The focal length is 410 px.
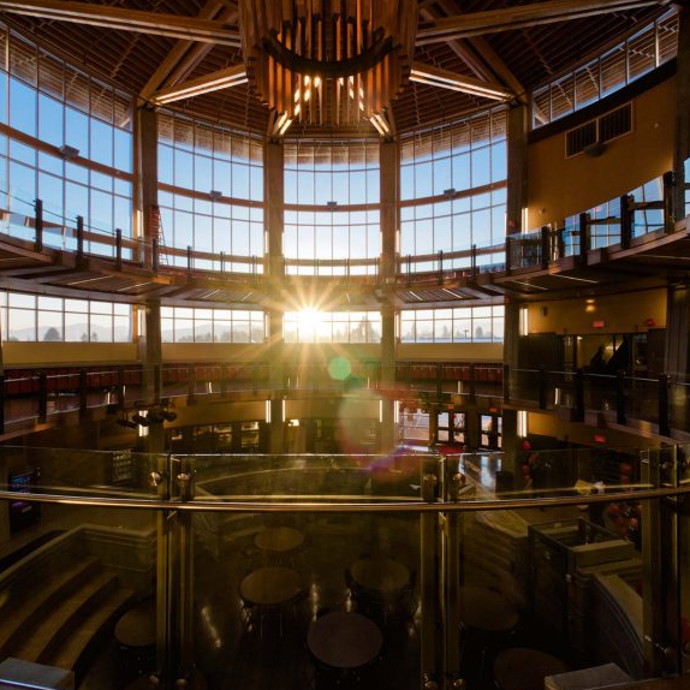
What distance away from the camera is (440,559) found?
8.44ft

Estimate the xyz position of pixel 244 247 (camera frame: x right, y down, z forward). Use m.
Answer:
(-6.03, -5.85, 24.43)

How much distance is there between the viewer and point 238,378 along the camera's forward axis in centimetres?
1849

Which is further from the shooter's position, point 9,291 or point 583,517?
point 9,291

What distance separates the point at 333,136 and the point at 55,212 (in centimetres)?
1645

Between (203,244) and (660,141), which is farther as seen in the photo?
(203,244)

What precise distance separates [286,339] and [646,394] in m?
18.1

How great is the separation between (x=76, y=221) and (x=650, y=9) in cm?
2083

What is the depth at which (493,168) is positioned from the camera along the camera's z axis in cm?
2203

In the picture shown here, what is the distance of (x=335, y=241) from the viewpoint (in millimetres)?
25099

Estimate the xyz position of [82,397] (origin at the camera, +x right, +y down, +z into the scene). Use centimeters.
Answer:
(-725, 144, 1113)

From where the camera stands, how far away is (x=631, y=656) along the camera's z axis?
4.12m

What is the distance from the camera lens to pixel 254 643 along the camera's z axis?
757 centimetres

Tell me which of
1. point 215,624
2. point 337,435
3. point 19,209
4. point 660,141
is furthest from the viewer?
point 337,435

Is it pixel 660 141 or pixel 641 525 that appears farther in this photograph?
pixel 660 141

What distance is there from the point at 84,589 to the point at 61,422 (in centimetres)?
416

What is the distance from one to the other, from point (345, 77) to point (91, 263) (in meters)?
9.05

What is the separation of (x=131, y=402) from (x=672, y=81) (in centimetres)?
2066

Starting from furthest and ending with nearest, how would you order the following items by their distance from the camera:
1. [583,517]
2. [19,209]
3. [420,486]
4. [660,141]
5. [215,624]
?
[660,141] → [19,209] → [215,624] → [583,517] → [420,486]

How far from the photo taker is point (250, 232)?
24.6 m

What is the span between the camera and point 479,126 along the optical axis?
2214cm

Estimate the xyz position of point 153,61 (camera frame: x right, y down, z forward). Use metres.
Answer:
(-8.87, -13.06, 18.69)

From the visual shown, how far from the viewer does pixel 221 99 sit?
21698 mm
